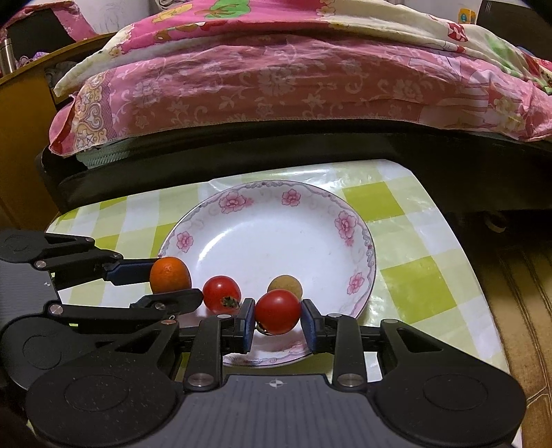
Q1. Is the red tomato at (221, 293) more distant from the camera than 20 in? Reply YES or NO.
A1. NO

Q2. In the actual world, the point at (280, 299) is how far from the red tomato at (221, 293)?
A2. 6.3 cm

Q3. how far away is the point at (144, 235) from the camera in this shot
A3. 27.4 cm

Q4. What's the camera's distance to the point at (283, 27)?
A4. 22.7 cm

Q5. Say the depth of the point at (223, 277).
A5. 18.9 cm

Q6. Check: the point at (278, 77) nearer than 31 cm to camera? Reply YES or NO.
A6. YES

